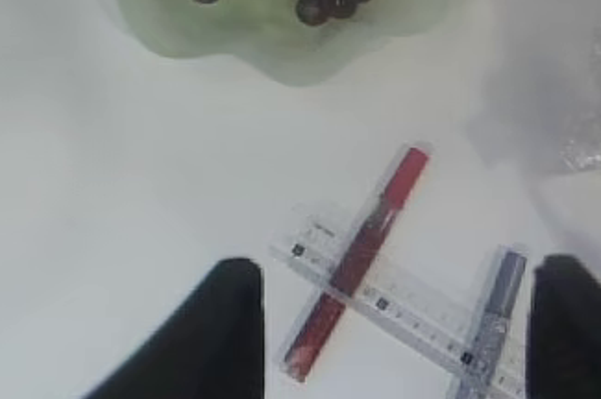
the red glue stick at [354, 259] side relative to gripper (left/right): Left.
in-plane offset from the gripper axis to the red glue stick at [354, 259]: 1.8 cm to the left, 18.0 cm down.
